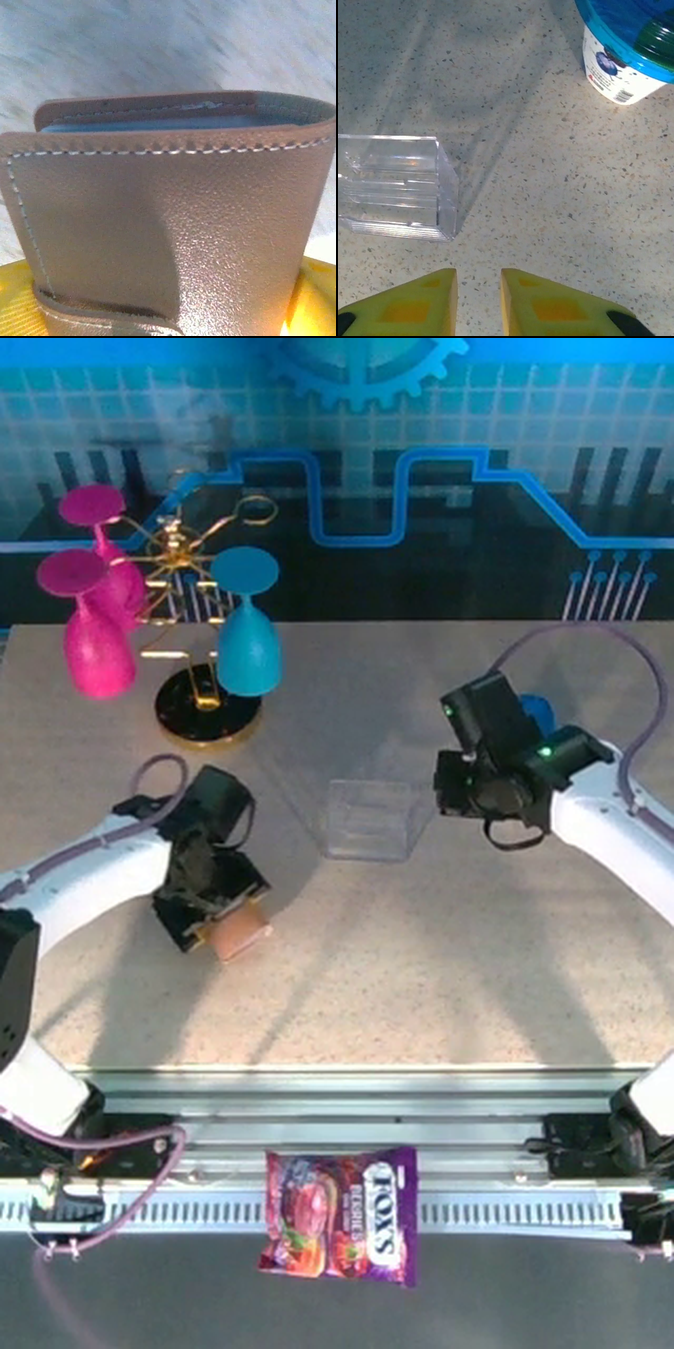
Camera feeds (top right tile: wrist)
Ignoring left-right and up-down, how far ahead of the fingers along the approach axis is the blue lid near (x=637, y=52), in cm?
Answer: Approximately 9.6cm.
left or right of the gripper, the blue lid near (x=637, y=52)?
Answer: The blue lid near (x=637, y=52)? right.
